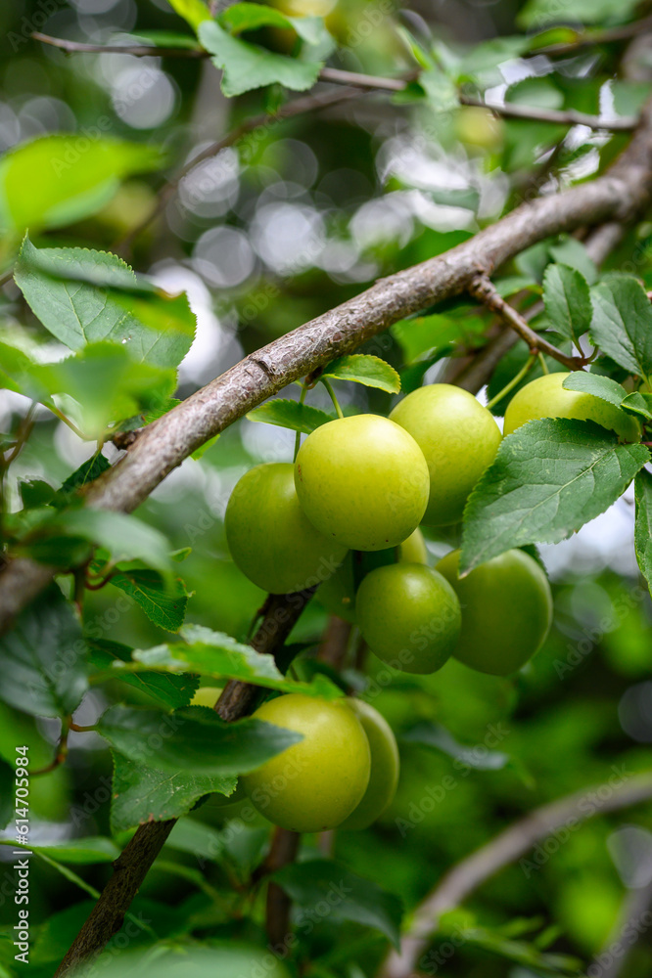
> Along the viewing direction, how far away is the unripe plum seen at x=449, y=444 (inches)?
I'd say 9.0 in.
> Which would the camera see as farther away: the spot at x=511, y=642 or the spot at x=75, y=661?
Looks like the spot at x=511, y=642.
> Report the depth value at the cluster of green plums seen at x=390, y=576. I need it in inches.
The depth is 9.2 in.
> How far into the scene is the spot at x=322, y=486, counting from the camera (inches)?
Close to 8.3 in.
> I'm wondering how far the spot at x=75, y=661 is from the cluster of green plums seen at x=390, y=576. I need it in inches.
It's about 3.3 in.
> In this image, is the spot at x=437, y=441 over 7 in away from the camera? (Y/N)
Y
